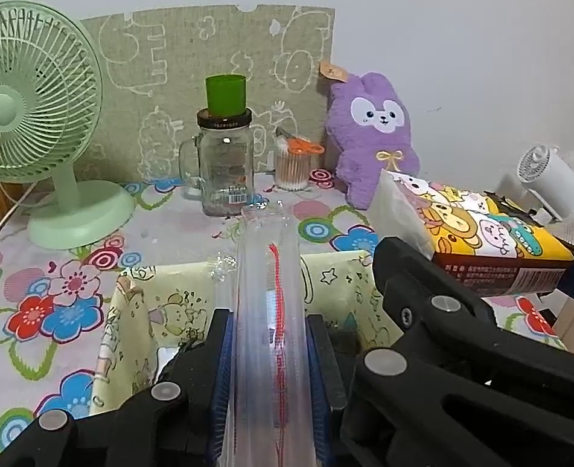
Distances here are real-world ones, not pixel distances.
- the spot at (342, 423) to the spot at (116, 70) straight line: 592 mm
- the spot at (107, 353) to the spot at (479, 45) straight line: 766 mm
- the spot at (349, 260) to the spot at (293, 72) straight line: 396 mm
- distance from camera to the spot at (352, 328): 303 mm
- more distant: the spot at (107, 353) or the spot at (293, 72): the spot at (293, 72)
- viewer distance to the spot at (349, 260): 292 mm
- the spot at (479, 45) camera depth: 590 mm
